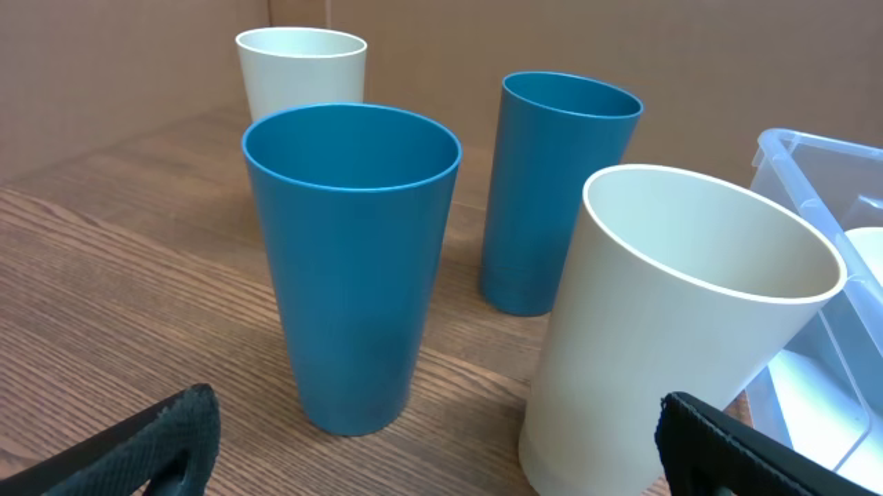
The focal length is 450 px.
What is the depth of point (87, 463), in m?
0.061
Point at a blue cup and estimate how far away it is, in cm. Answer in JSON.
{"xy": [353, 163], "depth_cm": 23.6}
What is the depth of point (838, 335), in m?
0.210
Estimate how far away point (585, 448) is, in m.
0.195
